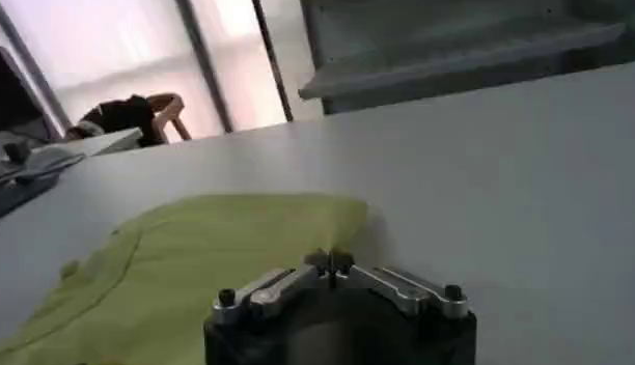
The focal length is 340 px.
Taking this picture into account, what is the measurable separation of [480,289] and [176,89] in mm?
2124

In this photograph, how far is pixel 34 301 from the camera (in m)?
0.32

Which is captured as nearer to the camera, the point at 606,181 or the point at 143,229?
the point at 606,181

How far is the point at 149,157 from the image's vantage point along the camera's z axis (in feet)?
2.20

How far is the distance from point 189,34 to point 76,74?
2.977ft

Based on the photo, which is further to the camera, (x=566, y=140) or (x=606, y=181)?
(x=566, y=140)

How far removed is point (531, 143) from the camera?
1.134ft

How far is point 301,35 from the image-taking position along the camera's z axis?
163.3cm

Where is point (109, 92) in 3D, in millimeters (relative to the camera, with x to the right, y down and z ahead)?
(-1303, -561, 2153)

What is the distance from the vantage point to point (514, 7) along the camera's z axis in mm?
1215

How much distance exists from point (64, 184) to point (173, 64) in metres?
1.48

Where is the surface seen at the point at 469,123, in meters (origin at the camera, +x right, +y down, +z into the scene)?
(0.190, -0.073, 0.427)

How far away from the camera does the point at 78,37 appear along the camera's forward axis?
2012 millimetres

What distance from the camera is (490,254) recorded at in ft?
0.75

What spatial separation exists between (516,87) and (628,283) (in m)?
0.38

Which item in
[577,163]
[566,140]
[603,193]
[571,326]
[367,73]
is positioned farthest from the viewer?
[367,73]

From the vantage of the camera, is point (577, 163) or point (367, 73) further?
point (367, 73)

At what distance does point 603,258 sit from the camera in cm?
20.2

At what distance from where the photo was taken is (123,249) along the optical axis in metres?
0.34

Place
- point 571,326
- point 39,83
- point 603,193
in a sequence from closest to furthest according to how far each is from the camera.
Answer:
point 571,326
point 603,193
point 39,83

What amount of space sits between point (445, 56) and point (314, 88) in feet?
1.38

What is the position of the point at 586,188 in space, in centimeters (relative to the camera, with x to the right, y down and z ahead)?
(21.0, 0.4, 26.3)

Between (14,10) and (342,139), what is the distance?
2.56 metres
